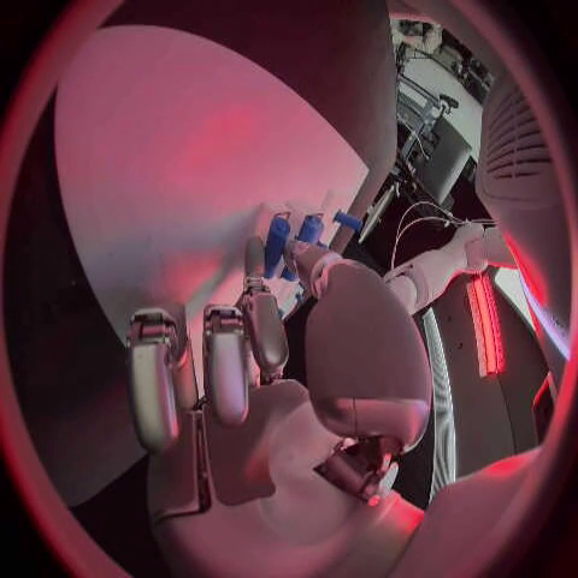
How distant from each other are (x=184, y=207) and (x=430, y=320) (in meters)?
3.56

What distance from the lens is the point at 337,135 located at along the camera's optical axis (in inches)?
5.11

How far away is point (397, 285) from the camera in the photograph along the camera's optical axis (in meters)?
0.34

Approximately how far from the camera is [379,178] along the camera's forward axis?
1.397 ft

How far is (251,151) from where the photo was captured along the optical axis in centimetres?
7.9

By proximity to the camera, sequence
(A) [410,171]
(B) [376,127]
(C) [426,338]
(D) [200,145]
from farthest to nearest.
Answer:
1. (C) [426,338]
2. (A) [410,171]
3. (B) [376,127]
4. (D) [200,145]

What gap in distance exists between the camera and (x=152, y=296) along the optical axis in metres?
0.08

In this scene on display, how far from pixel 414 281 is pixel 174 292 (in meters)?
0.47

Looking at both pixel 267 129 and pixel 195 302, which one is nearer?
pixel 267 129

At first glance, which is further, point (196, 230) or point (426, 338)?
point (426, 338)

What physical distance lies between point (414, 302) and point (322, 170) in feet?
1.19

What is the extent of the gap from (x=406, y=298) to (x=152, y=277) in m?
0.45

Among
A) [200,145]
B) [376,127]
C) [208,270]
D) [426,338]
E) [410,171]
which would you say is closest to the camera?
[200,145]

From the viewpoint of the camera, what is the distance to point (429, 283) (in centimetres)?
31.8

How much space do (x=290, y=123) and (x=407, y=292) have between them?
0.39 metres

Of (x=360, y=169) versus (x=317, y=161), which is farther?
(x=360, y=169)

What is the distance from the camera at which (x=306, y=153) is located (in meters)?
0.12

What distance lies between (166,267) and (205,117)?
0.216ft

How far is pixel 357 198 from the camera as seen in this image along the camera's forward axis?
33.1 cm

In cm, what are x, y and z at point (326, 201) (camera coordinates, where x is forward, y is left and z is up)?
(20.1, -5.4, 9.2)

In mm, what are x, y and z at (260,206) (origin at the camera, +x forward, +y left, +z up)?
(114, 19, 48)

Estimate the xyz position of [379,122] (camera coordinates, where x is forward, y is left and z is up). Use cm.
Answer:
(18.2, -14.9, 21.2)

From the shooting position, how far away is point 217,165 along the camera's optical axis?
0.07 m
